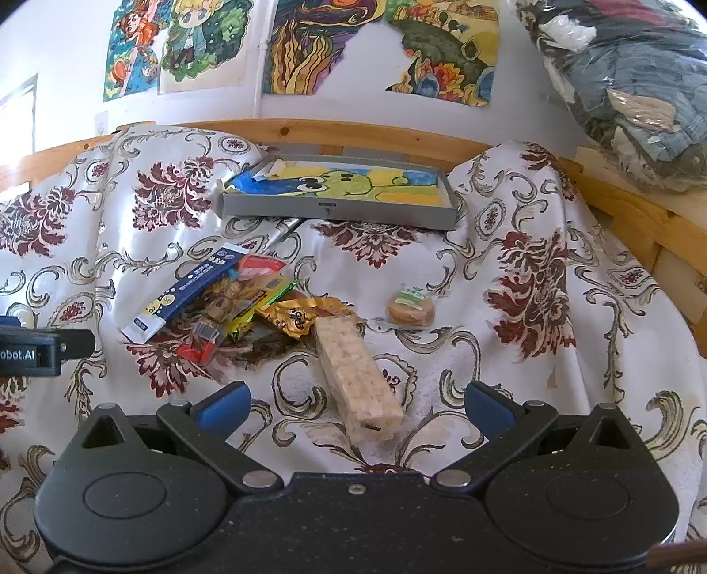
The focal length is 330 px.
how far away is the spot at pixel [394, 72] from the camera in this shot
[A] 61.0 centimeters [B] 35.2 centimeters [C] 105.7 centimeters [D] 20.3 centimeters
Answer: A
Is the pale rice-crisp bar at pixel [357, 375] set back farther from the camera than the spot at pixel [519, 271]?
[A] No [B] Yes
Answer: A
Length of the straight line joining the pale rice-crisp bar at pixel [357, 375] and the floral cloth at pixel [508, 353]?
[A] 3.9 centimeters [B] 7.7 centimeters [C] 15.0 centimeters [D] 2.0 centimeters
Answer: C
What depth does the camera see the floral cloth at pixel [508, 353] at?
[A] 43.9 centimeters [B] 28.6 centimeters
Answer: B
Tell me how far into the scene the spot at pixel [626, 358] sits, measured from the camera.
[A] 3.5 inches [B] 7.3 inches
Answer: B
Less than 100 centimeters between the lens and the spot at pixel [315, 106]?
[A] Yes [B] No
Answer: A
